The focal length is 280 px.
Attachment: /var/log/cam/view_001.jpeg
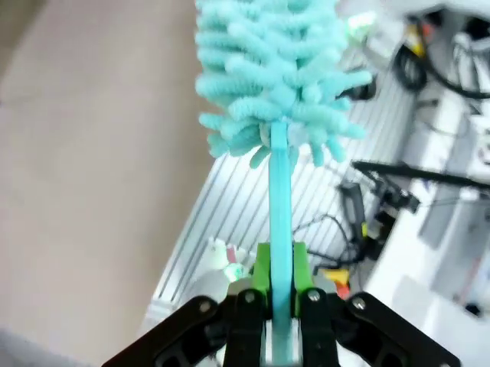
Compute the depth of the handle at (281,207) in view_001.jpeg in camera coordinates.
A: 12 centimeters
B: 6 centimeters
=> A
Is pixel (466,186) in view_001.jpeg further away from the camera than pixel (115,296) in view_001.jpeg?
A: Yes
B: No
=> B
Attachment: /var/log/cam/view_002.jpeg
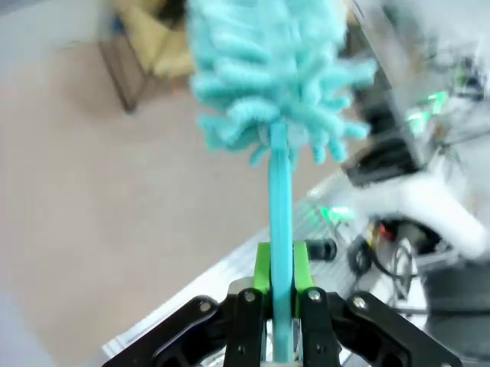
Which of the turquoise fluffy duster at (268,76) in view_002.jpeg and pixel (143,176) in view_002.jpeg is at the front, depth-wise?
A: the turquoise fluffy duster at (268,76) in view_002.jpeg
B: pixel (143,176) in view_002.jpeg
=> A
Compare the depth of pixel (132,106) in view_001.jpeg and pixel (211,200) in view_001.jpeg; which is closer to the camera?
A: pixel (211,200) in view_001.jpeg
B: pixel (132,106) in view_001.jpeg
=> B
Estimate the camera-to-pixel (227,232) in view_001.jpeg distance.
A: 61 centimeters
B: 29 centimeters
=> A
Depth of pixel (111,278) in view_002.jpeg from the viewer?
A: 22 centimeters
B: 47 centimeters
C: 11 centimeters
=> B
